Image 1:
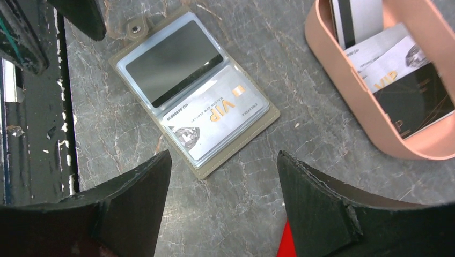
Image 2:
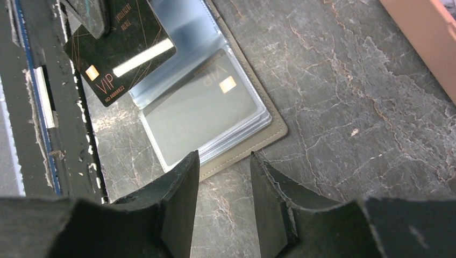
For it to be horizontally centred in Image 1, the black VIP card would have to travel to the left.
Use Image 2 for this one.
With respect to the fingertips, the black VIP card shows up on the left side of the frame.
